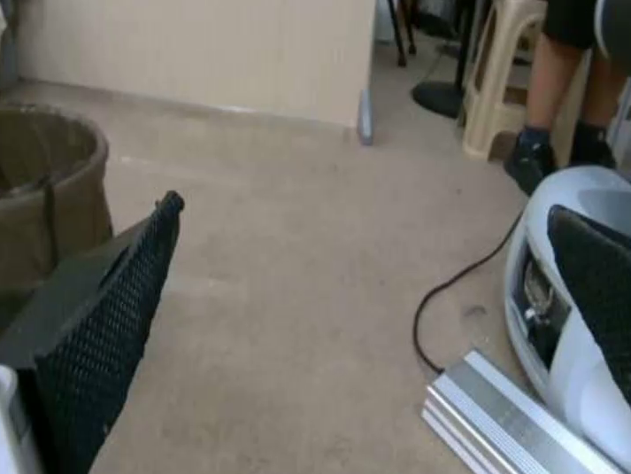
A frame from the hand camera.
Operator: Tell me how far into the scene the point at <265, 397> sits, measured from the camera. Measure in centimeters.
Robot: I'd estimate 62.5 centimeters.
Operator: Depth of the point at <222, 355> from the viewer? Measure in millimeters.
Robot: Close to 677 millimeters.
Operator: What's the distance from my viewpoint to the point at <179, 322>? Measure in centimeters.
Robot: The depth is 72.7 centimeters.
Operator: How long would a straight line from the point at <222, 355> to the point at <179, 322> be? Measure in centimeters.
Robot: Estimated: 10.1 centimeters.
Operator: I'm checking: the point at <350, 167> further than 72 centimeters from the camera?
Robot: Yes
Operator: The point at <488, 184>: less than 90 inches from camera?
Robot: Yes
